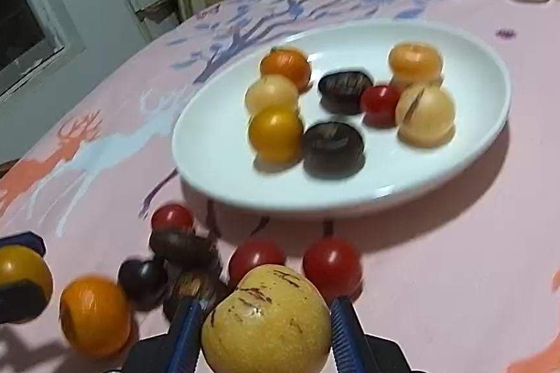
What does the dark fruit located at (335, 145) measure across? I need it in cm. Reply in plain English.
The real width of the dark fruit located at (335, 145) is roughly 3.8 centimetres.
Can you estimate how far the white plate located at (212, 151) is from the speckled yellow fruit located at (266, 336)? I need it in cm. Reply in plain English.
Measured point to point, the speckled yellow fruit located at (266, 336) and the white plate located at (212, 151) are 22.6 centimetres apart.
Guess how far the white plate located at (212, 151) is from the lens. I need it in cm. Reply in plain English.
The depth of the white plate located at (212, 151) is 31.3 centimetres.
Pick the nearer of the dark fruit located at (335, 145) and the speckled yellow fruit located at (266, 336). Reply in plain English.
Of the dark fruit located at (335, 145) and the speckled yellow fruit located at (266, 336), the camera is closer to the speckled yellow fruit.
